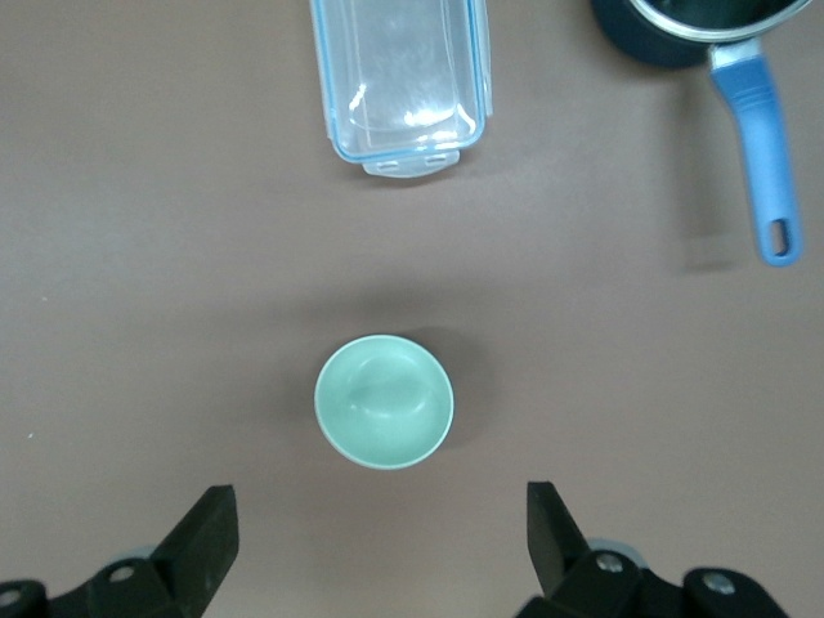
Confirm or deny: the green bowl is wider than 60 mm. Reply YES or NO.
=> YES
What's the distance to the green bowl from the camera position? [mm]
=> 526 mm
